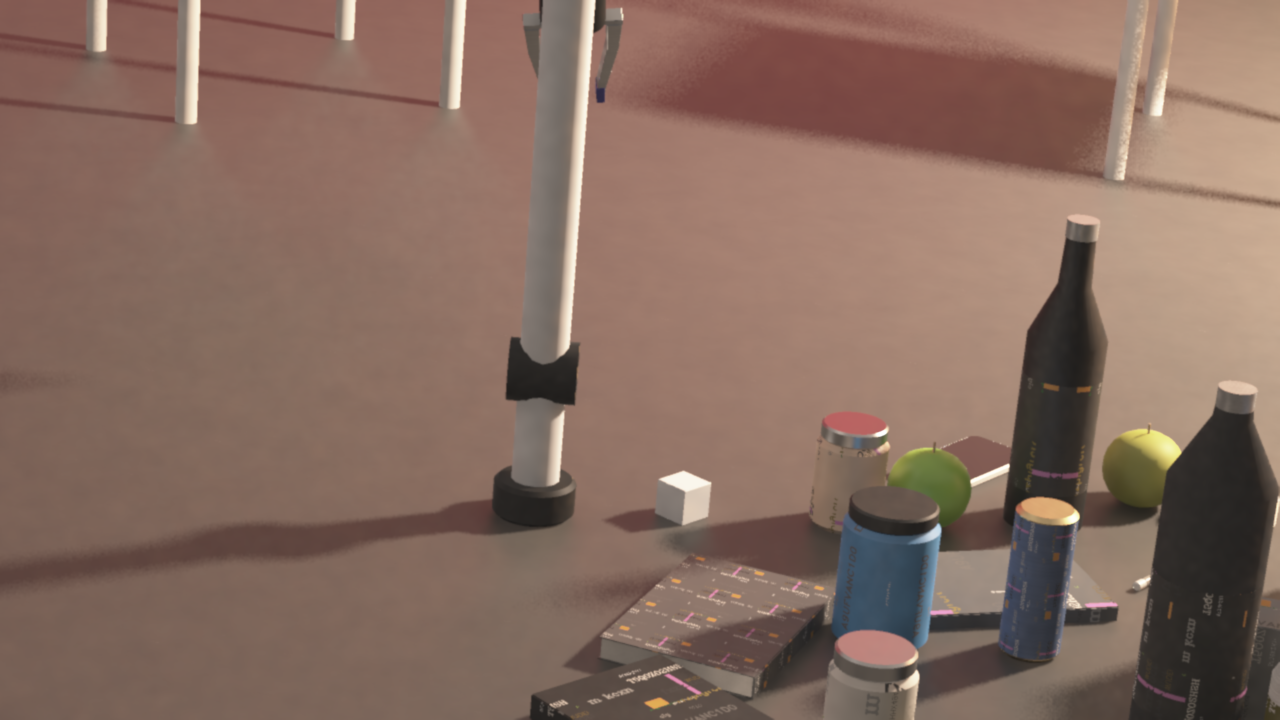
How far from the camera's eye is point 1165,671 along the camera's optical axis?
7.536 feet

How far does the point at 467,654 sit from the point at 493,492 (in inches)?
11.87

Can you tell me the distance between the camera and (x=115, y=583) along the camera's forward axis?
2.485 meters

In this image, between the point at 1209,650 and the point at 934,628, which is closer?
the point at 1209,650

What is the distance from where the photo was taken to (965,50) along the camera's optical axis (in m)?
4.563

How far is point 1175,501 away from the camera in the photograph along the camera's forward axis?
89.03 inches

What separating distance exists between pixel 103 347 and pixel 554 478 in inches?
23.64

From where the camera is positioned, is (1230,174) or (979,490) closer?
(979,490)

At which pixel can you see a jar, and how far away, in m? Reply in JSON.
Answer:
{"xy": [887, 564], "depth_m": 2.436}

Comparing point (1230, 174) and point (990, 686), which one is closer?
point (990, 686)

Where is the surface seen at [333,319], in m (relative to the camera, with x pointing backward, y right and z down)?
(-3.156, -0.332, -0.044)

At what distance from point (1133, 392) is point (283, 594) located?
1.072m

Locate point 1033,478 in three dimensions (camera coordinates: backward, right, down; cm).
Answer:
(-273.3, 36.9, 11.1)

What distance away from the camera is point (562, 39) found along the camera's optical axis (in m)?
2.493

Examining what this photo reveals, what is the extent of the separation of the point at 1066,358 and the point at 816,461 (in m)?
0.249

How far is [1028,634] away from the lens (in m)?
2.469

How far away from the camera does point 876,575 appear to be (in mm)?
2441

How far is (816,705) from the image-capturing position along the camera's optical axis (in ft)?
7.787

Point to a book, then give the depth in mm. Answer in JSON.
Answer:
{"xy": [722, 623], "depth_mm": 2458}
